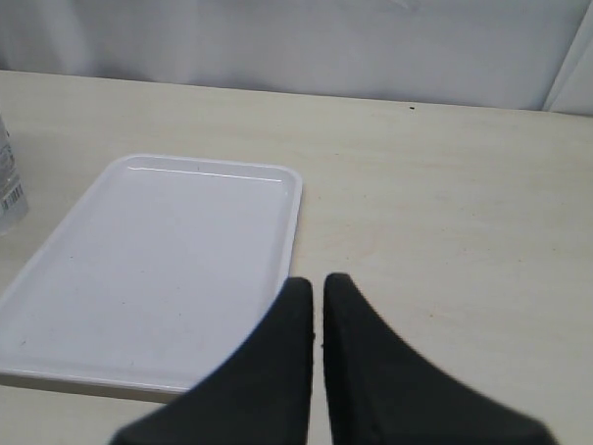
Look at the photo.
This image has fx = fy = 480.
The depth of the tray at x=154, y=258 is 417 mm.
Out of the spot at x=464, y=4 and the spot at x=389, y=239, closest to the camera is the spot at x=389, y=239.
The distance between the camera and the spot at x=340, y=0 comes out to 610 mm.
